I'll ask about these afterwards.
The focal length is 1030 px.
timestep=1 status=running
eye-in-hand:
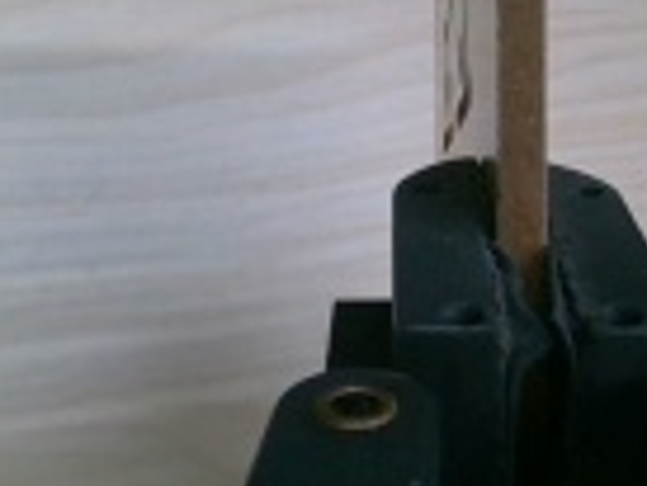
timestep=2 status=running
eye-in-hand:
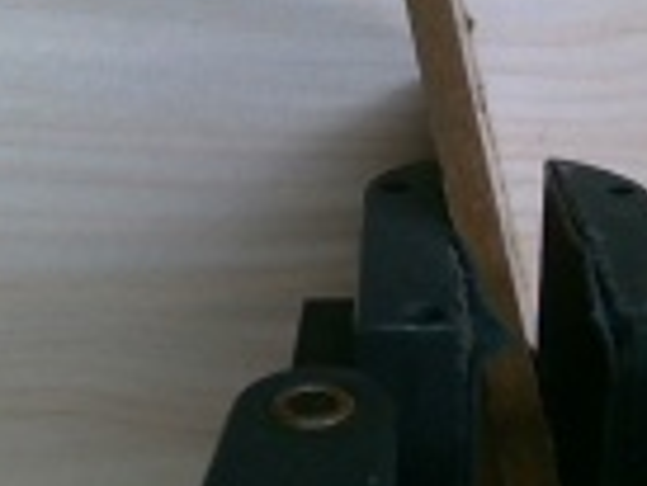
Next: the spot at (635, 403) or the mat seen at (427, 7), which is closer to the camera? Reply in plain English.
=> Between the spot at (635, 403) and the mat seen at (427, 7), the one closer to the camera is the spot at (635, 403).
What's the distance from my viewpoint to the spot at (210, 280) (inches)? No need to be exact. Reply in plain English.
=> From where the picture was taken, the spot at (210, 280) is about 8 inches away.
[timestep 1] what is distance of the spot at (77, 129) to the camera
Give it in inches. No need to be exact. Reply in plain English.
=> The image puts the spot at (77, 129) at a depth of 11 inches.
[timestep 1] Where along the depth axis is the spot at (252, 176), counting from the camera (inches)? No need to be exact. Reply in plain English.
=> From where the picture was taken, the spot at (252, 176) is about 11 inches away.
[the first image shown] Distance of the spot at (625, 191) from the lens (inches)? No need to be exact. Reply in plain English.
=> The spot at (625, 191) appears at a camera distance of 13 inches.
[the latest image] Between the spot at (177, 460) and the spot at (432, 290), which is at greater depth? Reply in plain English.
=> Of the spot at (177, 460) and the spot at (432, 290), the one sitting further away is the spot at (177, 460).
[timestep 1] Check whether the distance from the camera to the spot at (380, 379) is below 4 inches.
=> Yes
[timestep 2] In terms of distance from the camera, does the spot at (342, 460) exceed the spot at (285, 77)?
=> No
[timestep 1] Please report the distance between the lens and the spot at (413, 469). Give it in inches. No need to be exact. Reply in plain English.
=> The range from the camera to the spot at (413, 469) is 3 inches.
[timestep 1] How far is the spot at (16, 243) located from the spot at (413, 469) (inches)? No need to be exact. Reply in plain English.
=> The straight-line distance between the spot at (16, 243) and the spot at (413, 469) is 8 inches.
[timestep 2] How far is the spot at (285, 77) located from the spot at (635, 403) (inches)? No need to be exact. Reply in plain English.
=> The real-world distance between the spot at (285, 77) and the spot at (635, 403) is approximately 6 inches.
